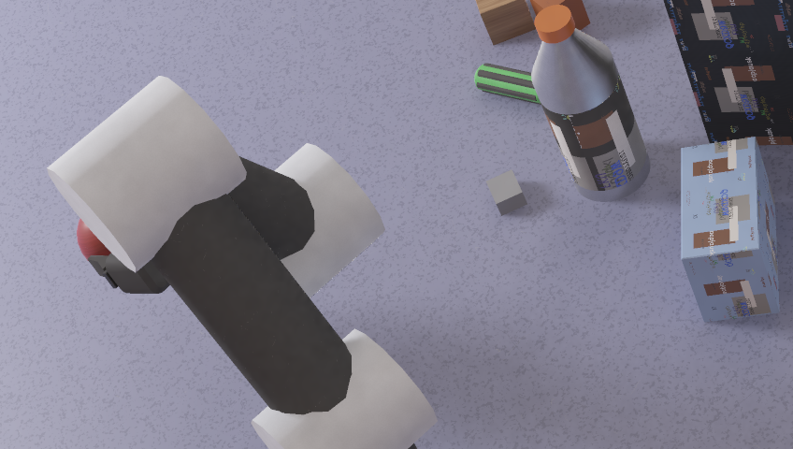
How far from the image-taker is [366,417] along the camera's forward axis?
4.212ft

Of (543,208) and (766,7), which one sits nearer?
(766,7)

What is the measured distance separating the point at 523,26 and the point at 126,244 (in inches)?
25.83

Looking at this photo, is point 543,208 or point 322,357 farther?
point 543,208

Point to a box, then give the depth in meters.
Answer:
(728, 230), 1.427 meters

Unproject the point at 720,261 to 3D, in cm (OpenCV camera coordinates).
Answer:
(24.5, 2.8, 142.3)

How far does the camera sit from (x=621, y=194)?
1.59 meters

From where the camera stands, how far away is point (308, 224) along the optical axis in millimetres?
1352

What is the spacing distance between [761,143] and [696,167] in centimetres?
12.5

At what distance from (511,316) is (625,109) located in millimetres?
194

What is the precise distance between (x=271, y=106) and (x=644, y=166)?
40.7 centimetres

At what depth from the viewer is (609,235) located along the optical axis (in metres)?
1.57

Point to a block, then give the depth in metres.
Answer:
(506,193), 1.621 metres

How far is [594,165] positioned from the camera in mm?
1563

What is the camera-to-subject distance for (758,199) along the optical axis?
4.734ft

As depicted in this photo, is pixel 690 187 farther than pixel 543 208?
No

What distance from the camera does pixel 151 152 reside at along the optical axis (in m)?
1.20

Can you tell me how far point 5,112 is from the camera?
1954 millimetres

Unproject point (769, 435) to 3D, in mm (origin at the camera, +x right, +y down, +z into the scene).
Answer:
(277, 157, 1399)
